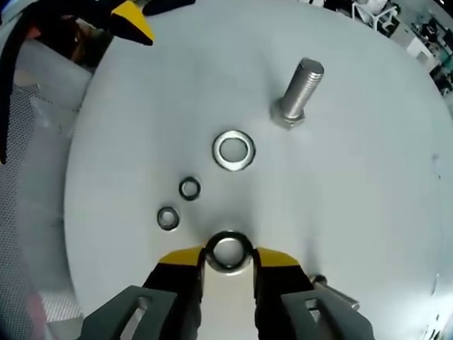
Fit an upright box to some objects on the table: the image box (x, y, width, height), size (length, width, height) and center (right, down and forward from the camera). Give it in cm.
large silver bolt: [270, 59, 54, 70], [2.5, 2.4, 6.6], [5.2, -5.5, 12.2] cm

